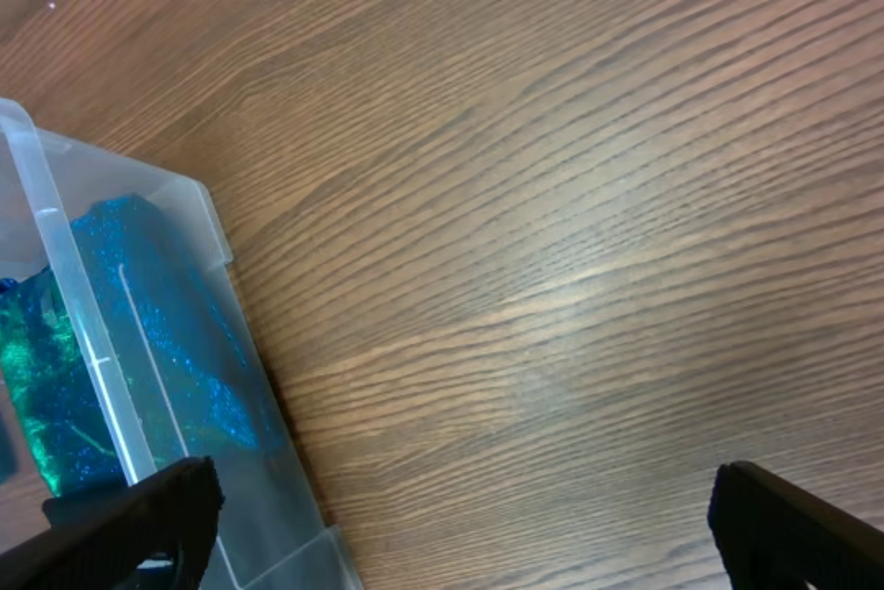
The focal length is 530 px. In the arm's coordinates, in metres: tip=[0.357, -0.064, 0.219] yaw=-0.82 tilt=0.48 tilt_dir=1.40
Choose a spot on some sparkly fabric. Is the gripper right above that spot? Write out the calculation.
Sparkly fabric: pixel (184, 361)
Going straight down, the gripper lands at: (583, 332)
Gap right in the image ~ -0.225 m
Gap up in the image ~ -0.018 m
Image right, in the arm's axes = (cos(yaw), sin(yaw)) = (cos(-0.82), sin(-0.82)) = (0.682, -0.731)
Image up, in the arm's axes = (-sin(yaw), cos(yaw)) = (0.731, 0.682)
Move = gap right * image right + gap up * image up = -0.225 * (0.682, -0.731) + (-0.018) * (0.731, 0.682) = (-0.167, 0.152) m
Goal = tip + move = (0.357, -0.064) + (-0.167, 0.152) = (0.190, 0.088) m
Length of the move = sqrt((-0.167)**2 + 0.152**2) = 0.226 m
Lined up (within 0.02 m)? 0.226 >= 0.02, so no
